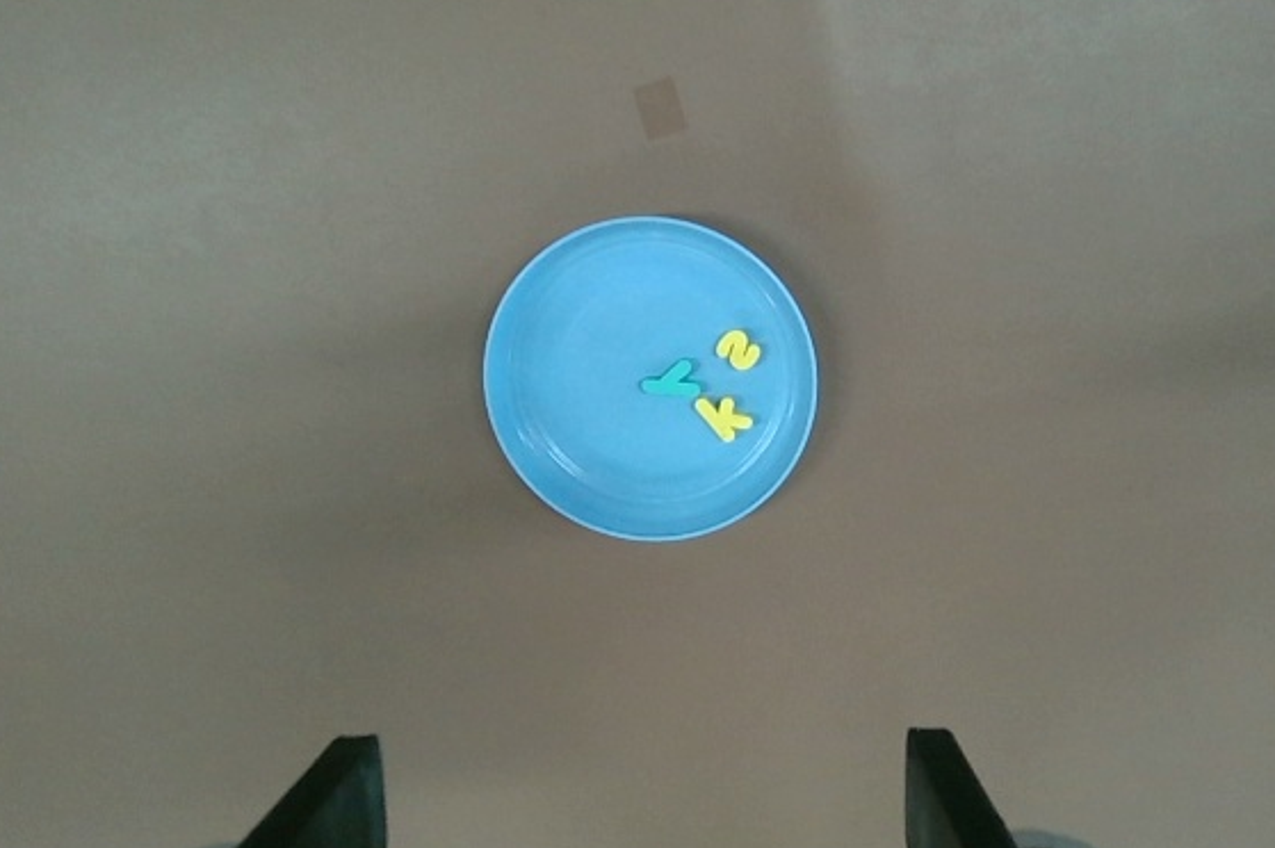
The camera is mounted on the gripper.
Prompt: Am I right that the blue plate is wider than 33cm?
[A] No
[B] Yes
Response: [A]

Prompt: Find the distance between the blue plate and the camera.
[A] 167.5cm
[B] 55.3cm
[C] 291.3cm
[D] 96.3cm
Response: [B]

